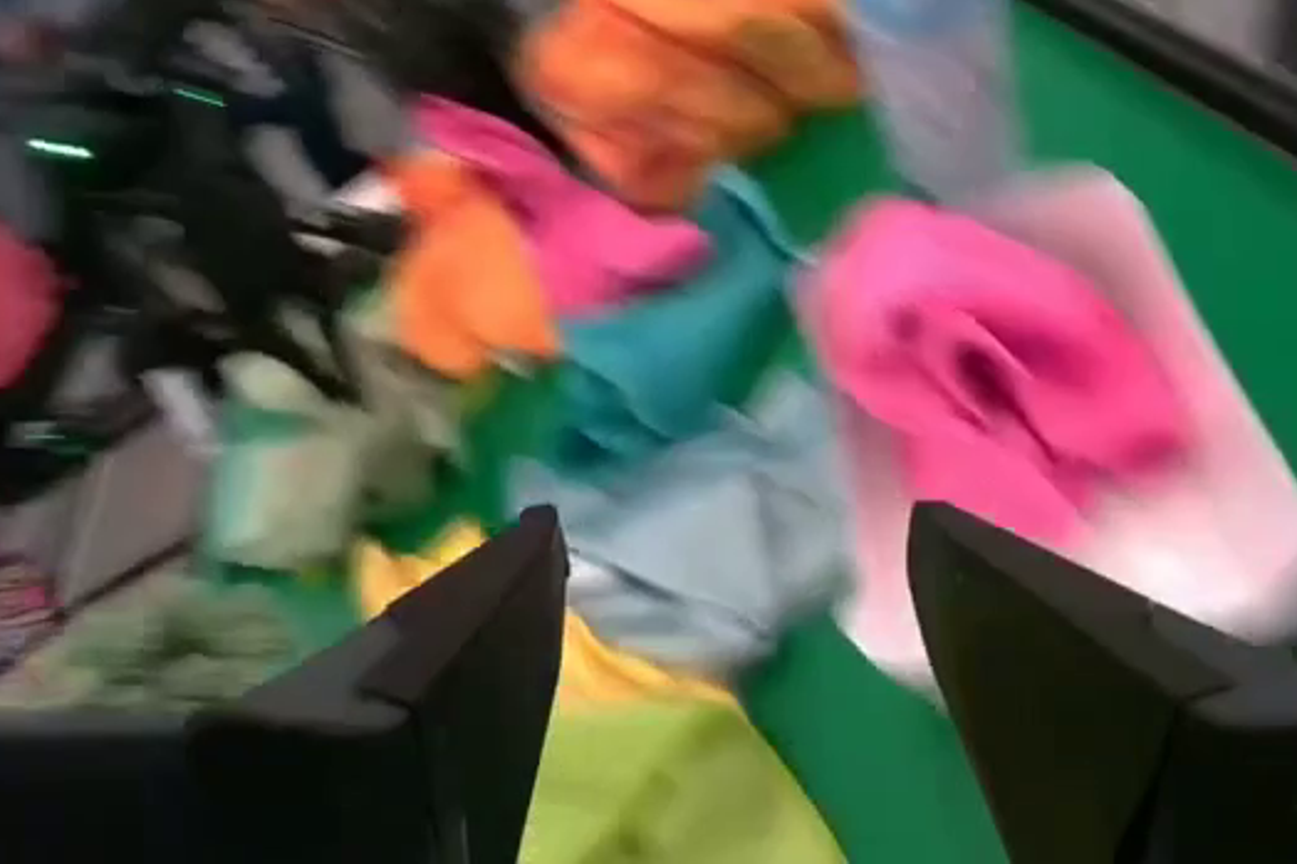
Prompt: How much jaw opening does the pink towel located at (986, 355) require?
Response: 4.0 inches

Prompt: Need depth of the orange towel located at (469, 303) from the camera.
Response: 22.5 inches

Prompt: Need to know how long the pink towel located at (986, 355) is before moving on.
Response: 5.9 inches

